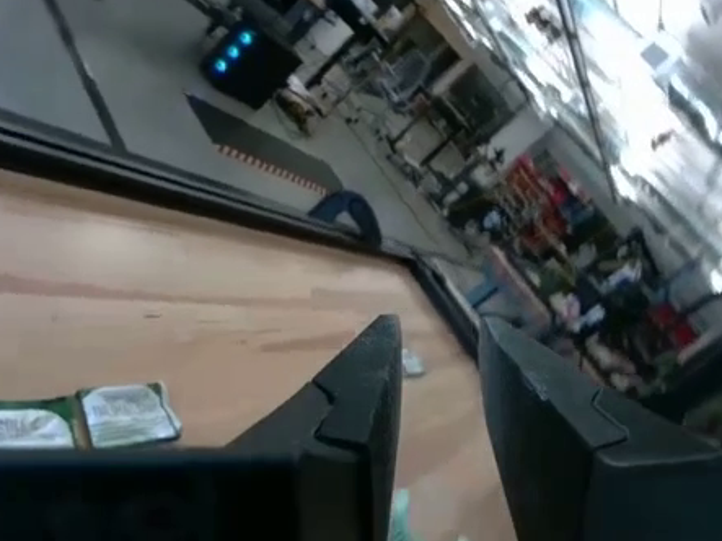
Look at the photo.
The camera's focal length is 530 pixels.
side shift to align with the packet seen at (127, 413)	Left by 148mm
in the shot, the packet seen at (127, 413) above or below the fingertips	Below
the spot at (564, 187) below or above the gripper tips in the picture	Above
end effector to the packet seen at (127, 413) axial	127mm
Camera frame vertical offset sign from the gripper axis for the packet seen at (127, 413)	Down
